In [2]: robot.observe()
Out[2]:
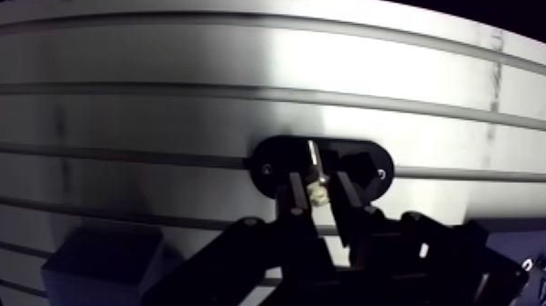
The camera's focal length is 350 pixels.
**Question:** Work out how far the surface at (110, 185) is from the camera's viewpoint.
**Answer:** approximately 24.9 cm

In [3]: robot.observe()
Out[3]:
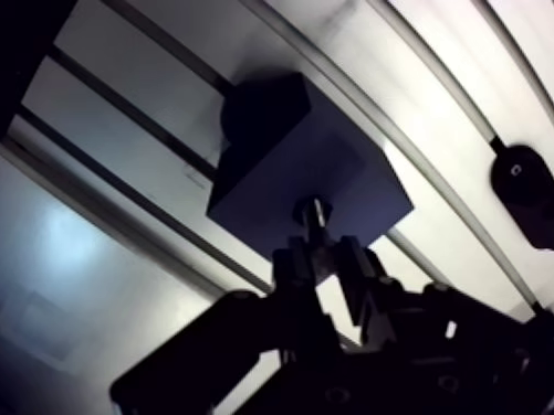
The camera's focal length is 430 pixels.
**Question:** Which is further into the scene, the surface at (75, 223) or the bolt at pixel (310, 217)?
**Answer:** the surface at (75, 223)

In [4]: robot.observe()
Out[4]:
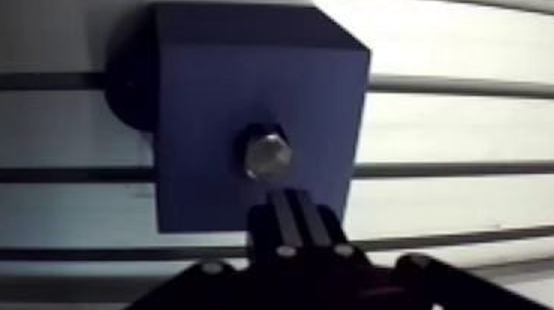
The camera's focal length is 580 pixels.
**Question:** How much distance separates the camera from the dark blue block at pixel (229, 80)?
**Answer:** approximately 19.3 cm

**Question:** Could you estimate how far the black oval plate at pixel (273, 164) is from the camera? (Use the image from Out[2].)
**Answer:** approximately 23.8 cm

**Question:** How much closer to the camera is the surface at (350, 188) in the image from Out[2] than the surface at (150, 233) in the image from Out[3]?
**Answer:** 13.9 cm

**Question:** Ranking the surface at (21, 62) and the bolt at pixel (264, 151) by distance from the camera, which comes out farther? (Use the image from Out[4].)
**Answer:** the surface at (21, 62)

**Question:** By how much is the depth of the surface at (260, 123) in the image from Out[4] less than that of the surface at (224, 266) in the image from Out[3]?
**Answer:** 11.1 cm

